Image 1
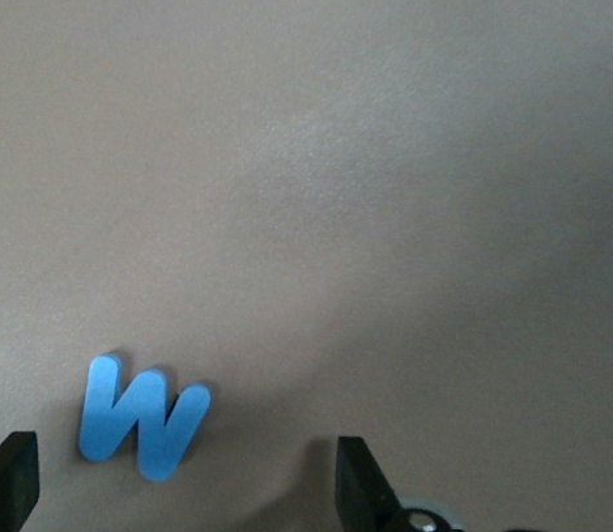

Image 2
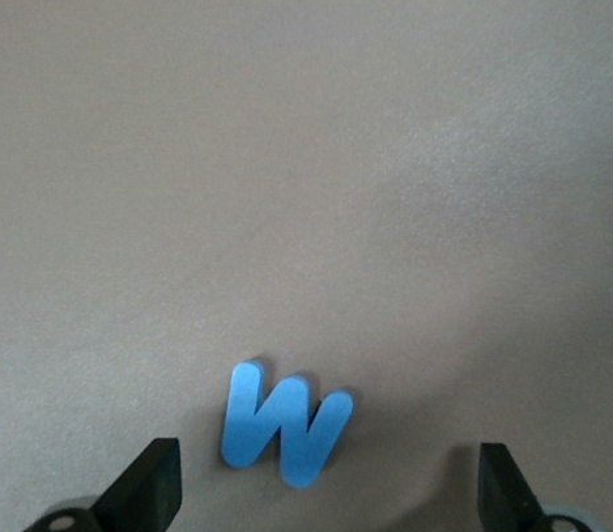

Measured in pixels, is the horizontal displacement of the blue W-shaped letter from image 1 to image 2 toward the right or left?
right
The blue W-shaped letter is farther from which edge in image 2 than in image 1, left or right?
left
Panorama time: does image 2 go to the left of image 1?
yes
